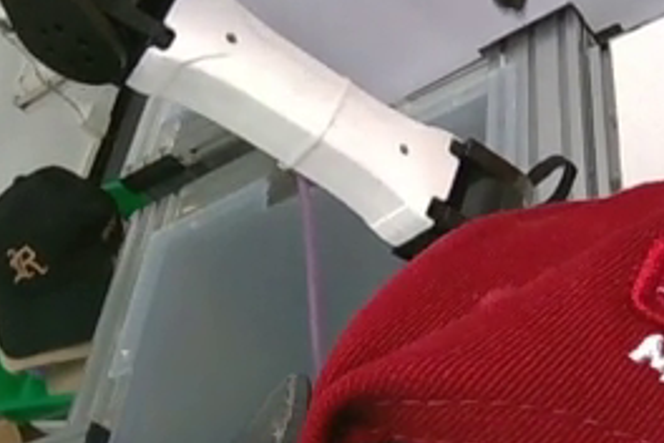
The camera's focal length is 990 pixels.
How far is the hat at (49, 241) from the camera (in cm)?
131.6
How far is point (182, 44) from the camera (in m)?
0.538
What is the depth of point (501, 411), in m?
0.105
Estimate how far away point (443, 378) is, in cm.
10.7
